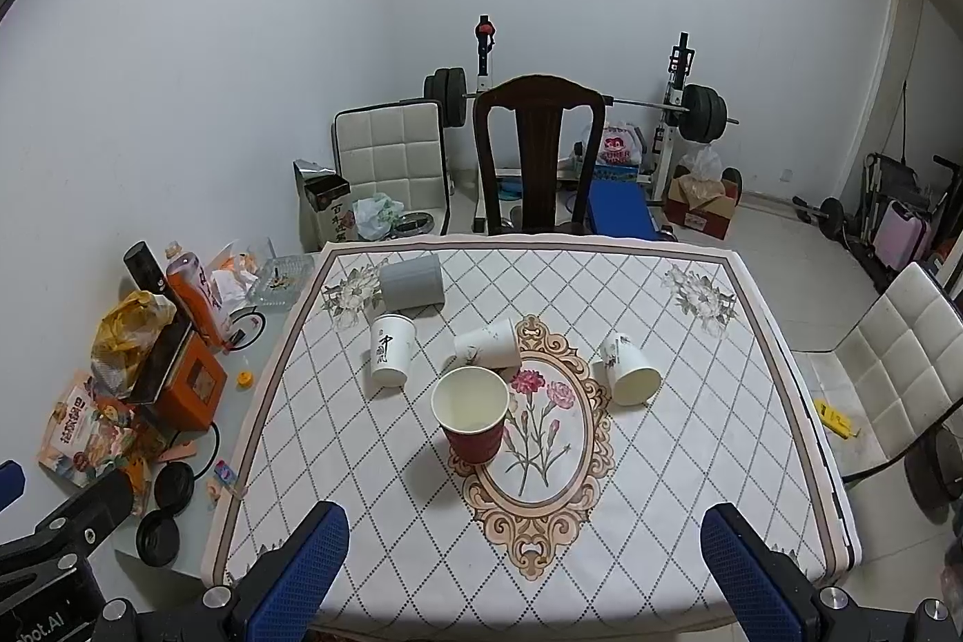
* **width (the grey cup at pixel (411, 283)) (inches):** 4.1
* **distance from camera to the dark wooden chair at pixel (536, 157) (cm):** 126.2
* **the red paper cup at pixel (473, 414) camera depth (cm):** 47.4
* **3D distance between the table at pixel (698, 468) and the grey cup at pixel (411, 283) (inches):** 20.4
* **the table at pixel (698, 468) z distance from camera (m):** 0.542
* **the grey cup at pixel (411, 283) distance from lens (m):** 0.659
